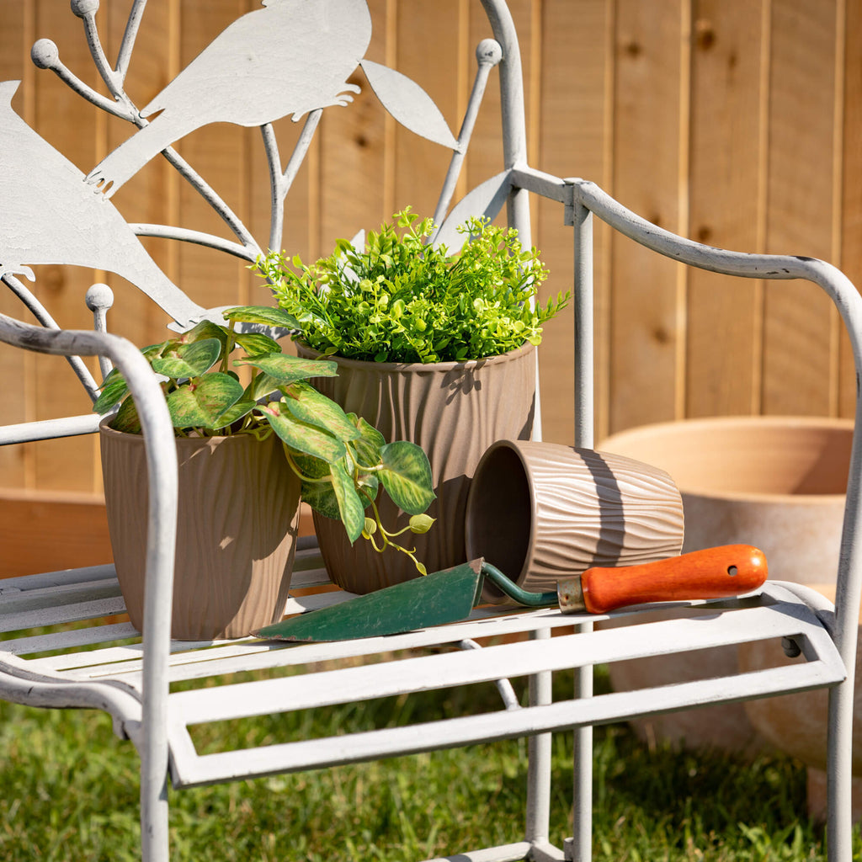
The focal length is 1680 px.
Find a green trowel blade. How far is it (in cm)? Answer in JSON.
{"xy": [389, 609], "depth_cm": 93.2}
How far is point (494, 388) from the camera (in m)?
1.00
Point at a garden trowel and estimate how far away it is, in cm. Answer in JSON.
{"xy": [568, 593], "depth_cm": 95.1}
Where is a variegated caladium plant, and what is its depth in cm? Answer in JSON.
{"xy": [287, 415], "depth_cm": 92.0}
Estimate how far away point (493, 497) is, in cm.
102.8
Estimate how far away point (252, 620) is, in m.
0.95
